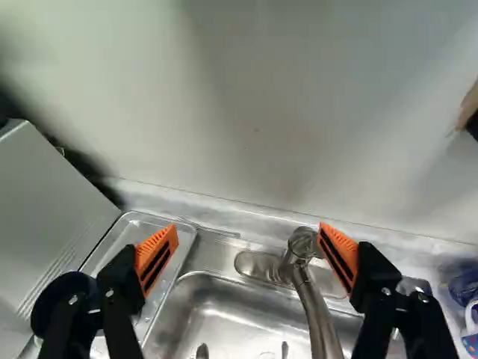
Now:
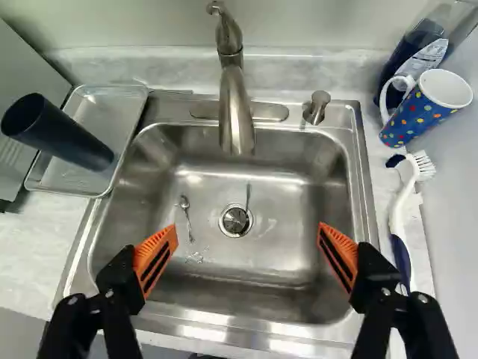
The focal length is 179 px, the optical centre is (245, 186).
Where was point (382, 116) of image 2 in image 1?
[468, 325]
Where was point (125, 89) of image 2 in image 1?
[173, 224]
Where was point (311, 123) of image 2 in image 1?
hidden
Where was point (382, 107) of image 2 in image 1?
[468, 318]
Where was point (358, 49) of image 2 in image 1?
[431, 238]
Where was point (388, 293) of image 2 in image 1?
on the gripper
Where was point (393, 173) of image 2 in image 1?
out of view
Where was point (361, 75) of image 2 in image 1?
[433, 260]
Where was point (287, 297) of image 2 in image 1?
out of view
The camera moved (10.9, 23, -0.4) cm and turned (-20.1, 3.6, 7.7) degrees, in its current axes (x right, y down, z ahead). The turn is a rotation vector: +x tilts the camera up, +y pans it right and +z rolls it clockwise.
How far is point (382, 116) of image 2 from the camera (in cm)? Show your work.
Same point in image 1: (468, 325)
Lens distortion: too large to triangulate
Depth by eye ≈ 38.8 cm
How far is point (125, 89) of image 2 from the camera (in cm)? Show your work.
Same point in image 1: (173, 224)
Lens distortion: small
With the camera's turn undone = (173, 224) rotated by (20.1, -3.6, -7.7) degrees = (163, 171)
Disparity in y = 171 - 89 = 82 px
Pixels from centre = 171 - 186 = -15 px
Depth = (focal length * move down - pixels from centre * move ahead) / disparity = (179 * 23 - (-15) * (-0.4)) / 82 = (4117 - 6) / 82 = 4111 / 82 = 50.1 cm
